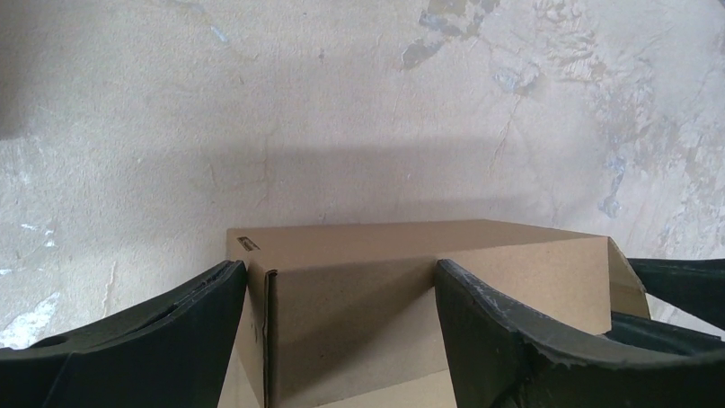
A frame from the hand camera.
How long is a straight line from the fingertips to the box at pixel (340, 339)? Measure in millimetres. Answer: 26
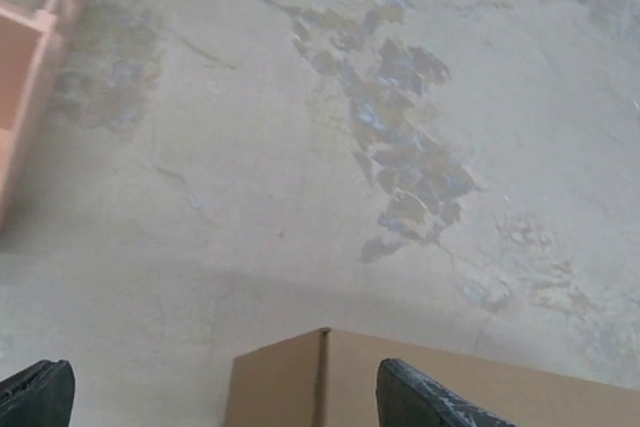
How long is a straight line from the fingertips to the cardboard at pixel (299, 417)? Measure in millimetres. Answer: 73
